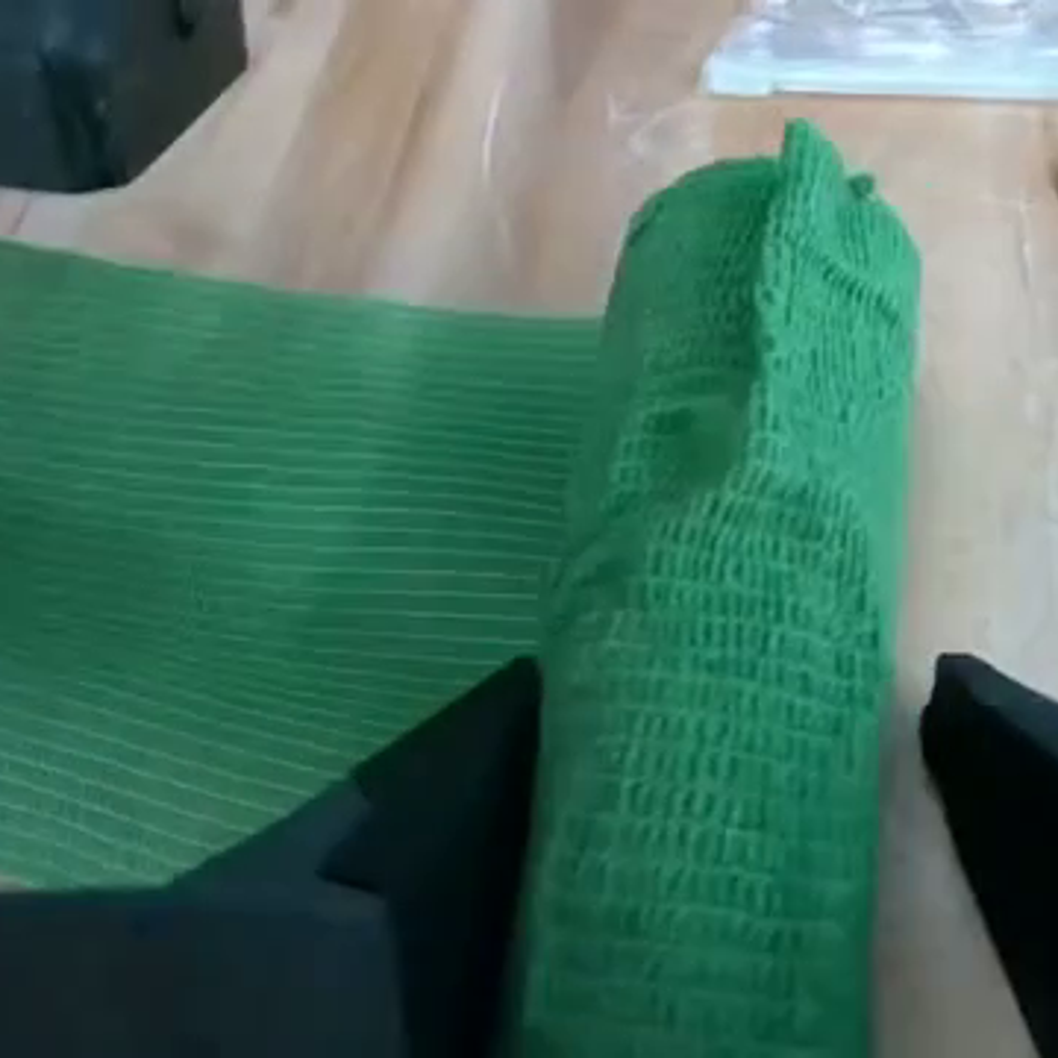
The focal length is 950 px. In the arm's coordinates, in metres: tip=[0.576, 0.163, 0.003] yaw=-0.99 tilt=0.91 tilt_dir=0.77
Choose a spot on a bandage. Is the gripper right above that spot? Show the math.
Bandage: at (715, 559)
Spot straight below the gripper: (751, 695)
Error right in the picture ≈ 0.000 m
Error up in the picture ≈ 0.005 m
Picture right, in the arm's axes = (cos(yaw), sin(yaw)) = (cos(-0.99), sin(-0.99)) = (0.549, -0.836)
Picture up, in the arm's axes = (-sin(yaw), cos(yaw)) = (0.836, 0.549)
Move = error right × picture right + error up × picture up = 0.000 × (0.549, -0.836) + 0.005 × (0.836, 0.549) = (0.004, 0.003) m
New position = tip + move = (0.576, 0.163) + (0.004, 0.003) = (0.580, 0.166) m
Length of the move = √(0.004² + 0.003²) = 0.005 m
Lined up (within 0.02 m)? 0.005 < 0.02, so yes
